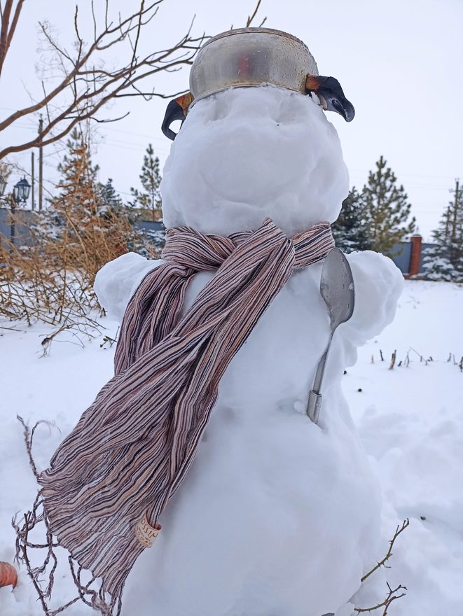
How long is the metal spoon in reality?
Estimated 26.1 cm.

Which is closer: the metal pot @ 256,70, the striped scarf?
The striped scarf is closest.

